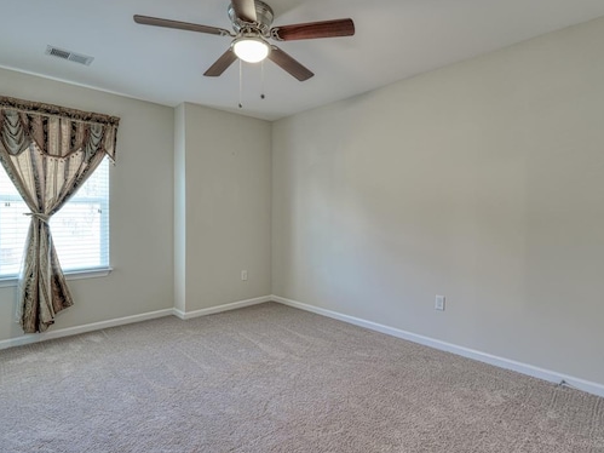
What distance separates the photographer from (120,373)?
282 cm

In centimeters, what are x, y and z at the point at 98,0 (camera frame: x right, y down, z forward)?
(-123, -137, 217)

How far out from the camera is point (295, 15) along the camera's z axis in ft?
7.54

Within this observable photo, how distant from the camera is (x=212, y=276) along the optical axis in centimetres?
441

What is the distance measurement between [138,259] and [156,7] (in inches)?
107

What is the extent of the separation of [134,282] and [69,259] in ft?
2.24

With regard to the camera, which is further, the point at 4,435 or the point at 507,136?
the point at 507,136

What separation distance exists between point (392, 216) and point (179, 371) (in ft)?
7.58

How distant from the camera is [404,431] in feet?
6.60

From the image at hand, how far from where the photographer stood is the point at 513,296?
106 inches

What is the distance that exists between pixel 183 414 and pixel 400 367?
161 cm

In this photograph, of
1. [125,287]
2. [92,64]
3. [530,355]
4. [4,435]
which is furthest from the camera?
[125,287]

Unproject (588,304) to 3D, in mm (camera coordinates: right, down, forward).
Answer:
(1943, 526, 2341)

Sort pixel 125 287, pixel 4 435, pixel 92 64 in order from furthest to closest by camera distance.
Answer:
pixel 125 287, pixel 92 64, pixel 4 435

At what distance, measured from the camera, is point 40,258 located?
3403 mm

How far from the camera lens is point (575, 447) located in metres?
1.84

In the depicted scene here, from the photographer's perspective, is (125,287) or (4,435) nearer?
(4,435)

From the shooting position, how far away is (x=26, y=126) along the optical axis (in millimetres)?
3336

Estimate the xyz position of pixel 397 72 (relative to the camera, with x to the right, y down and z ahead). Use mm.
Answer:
(883, -1419, 3177)

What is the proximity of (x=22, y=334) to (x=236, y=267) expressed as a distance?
7.12 ft

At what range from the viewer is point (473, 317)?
2932 mm

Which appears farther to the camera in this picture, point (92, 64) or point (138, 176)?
point (138, 176)

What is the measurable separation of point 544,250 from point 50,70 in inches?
174
